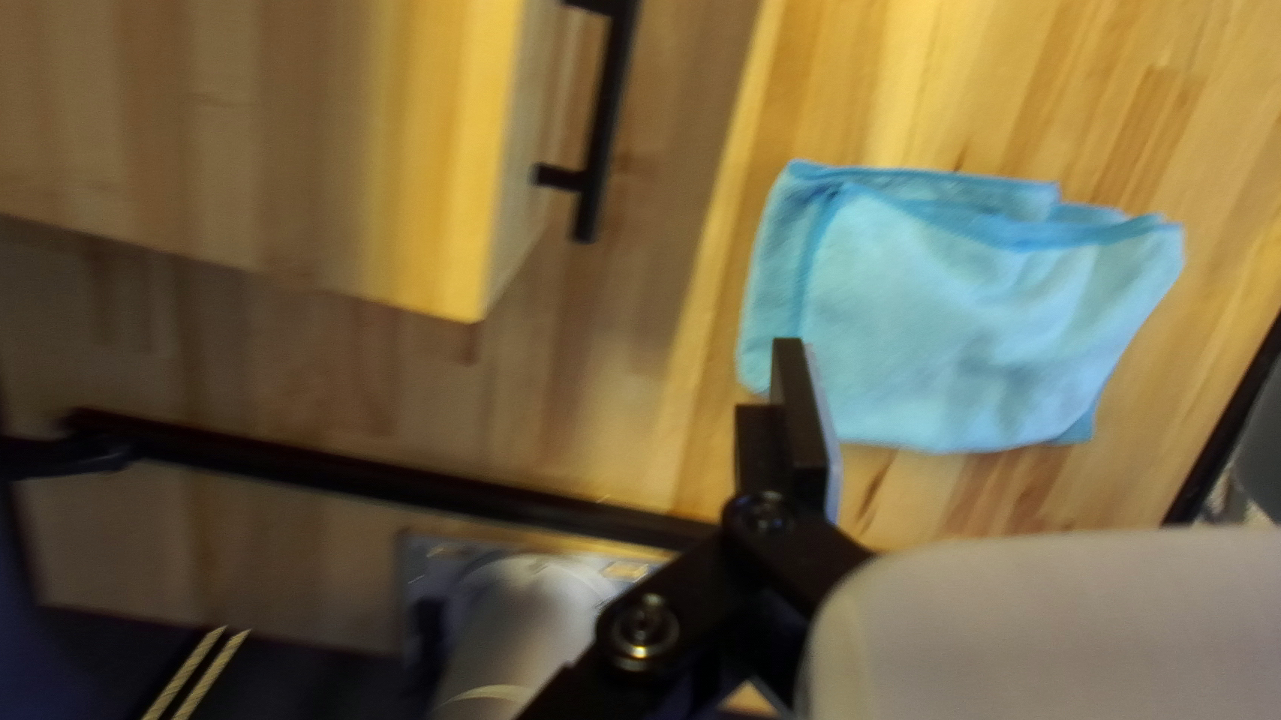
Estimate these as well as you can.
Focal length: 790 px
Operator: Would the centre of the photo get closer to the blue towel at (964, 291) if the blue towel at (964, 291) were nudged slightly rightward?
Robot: no
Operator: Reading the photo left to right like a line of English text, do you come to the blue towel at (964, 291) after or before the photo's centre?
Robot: after
